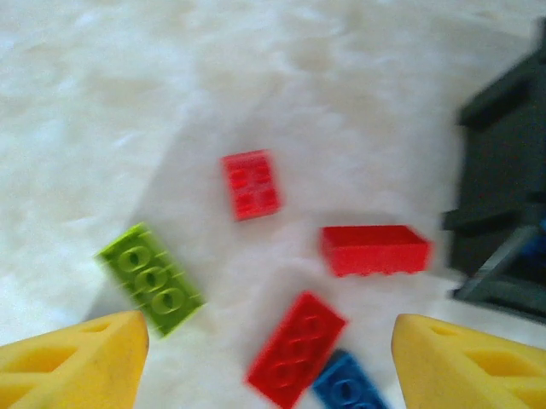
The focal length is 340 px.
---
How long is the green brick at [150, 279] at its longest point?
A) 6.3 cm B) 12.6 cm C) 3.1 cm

A)

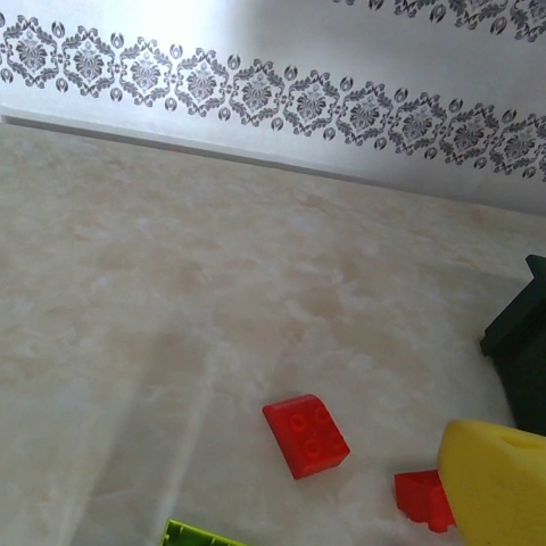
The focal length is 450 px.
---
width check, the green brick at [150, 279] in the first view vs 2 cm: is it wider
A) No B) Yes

B)

